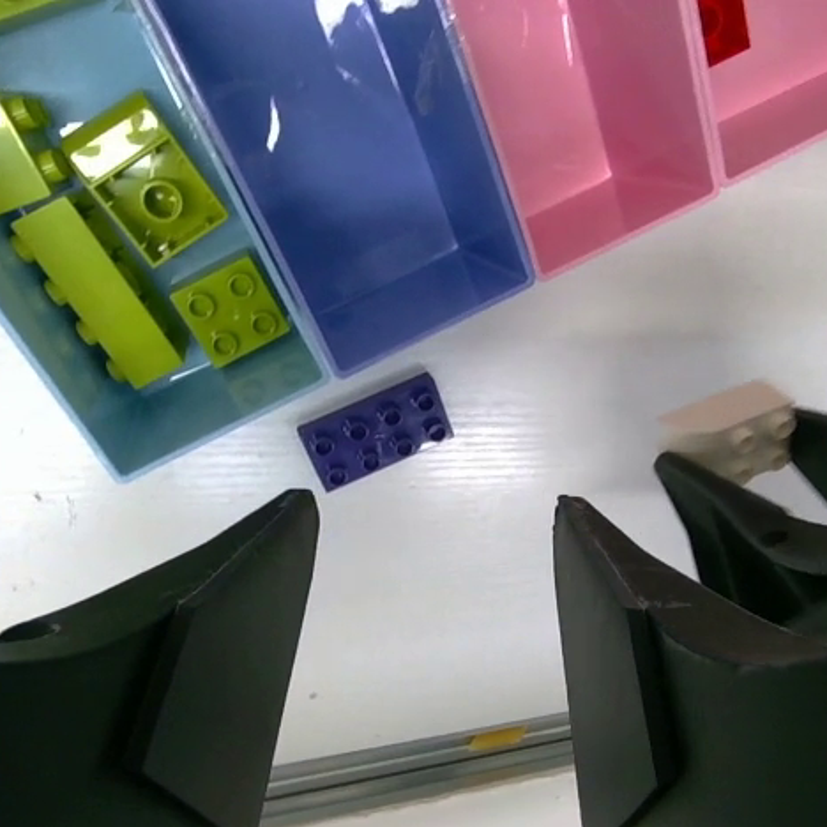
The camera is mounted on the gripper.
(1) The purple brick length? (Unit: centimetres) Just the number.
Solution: 6.1
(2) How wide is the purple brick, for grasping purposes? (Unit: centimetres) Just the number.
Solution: 3.2
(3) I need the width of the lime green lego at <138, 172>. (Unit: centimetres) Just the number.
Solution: 3.1
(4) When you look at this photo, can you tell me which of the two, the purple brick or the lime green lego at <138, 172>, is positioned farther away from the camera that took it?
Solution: purple brick
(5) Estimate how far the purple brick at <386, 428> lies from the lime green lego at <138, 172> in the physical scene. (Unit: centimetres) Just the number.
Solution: 13.7
